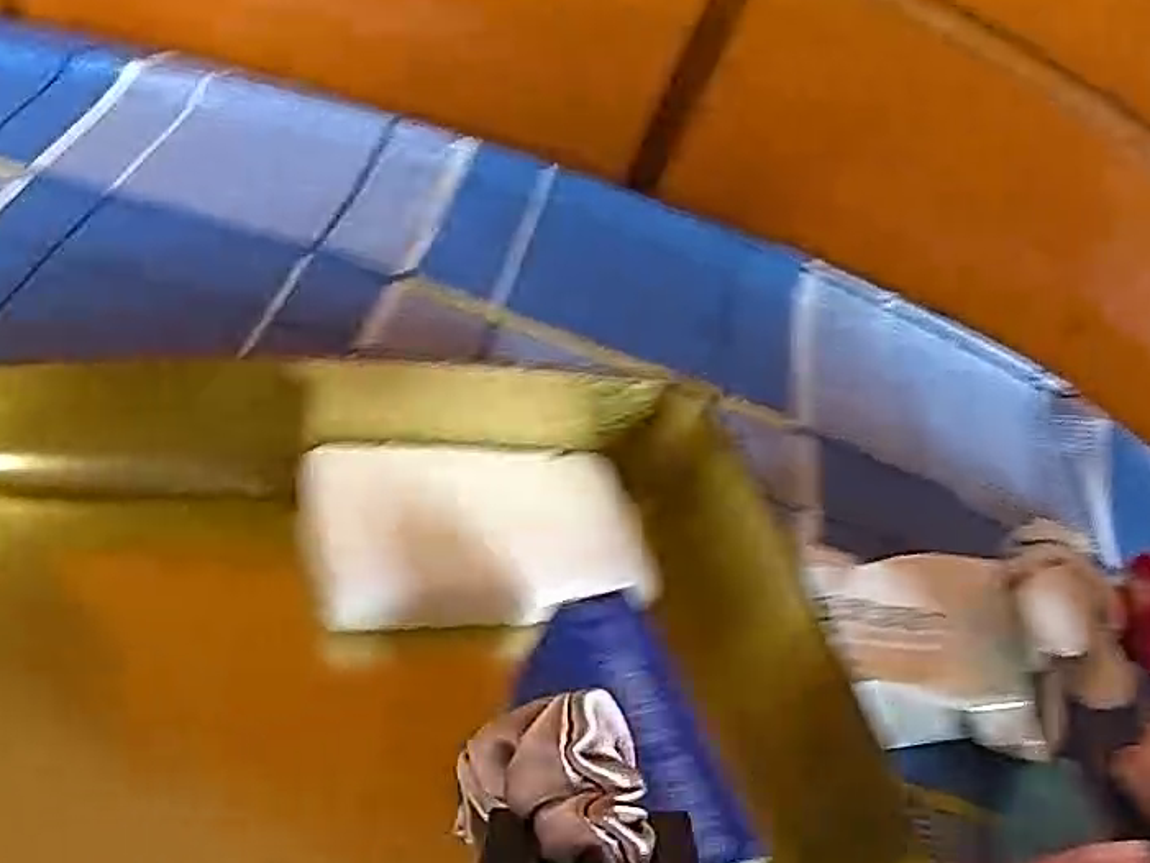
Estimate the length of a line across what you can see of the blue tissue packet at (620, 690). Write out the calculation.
True size ≈ 6.1 cm
Edge pixels: (545, 622), (741, 799)
Size in pixels = √((741 - 545)² + (799 - 622)²) = 264 px
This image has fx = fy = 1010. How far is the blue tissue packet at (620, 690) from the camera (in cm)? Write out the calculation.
Distance = focal length × true size / size in pixels = 1010 × 6.1 / 264 = 23.3 cm
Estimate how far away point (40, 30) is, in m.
0.42
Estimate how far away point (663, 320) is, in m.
0.42
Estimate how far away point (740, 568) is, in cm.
29.3
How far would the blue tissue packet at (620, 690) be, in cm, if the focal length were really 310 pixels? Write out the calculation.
Distance = focal length × true size / size in pixels = 310 × 6.1 / 264 = 7.2 cm
